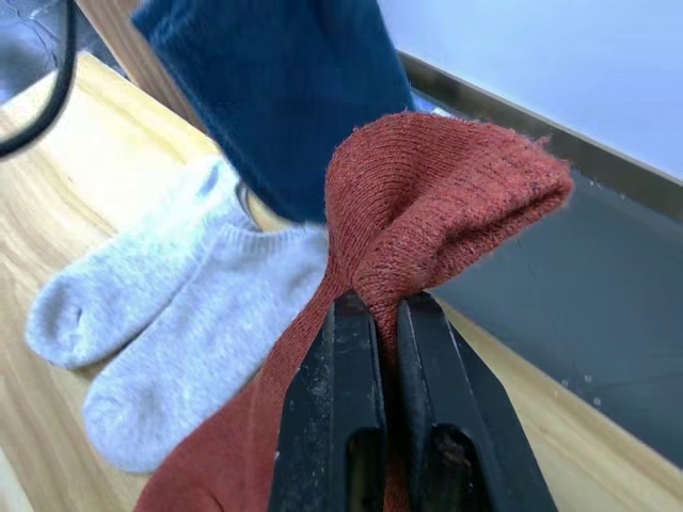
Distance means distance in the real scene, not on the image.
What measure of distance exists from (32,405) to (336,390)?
28.8 cm

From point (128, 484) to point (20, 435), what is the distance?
0.269 feet

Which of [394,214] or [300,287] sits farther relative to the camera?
[300,287]

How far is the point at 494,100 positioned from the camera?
3.544ft

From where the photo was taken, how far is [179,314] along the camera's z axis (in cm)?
27.1

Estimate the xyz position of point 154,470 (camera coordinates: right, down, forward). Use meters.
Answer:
(-0.102, 0.119, 0.225)

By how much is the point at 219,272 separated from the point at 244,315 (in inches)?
1.45

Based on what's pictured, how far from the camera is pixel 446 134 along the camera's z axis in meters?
0.098

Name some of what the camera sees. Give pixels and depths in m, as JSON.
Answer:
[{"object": "rust red sock", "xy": [427, 203], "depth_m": 0.088}]

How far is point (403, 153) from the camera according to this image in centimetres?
10.0

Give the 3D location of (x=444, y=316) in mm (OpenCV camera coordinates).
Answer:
(19, 12, 77)

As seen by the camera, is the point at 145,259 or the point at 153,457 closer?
the point at 153,457

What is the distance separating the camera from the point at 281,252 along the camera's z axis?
0.935 ft

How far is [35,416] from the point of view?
0.845 feet

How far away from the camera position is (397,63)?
0.639 ft

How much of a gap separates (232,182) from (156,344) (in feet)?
0.407

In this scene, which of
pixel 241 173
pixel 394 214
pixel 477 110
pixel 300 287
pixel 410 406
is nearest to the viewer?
pixel 410 406

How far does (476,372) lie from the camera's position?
68mm
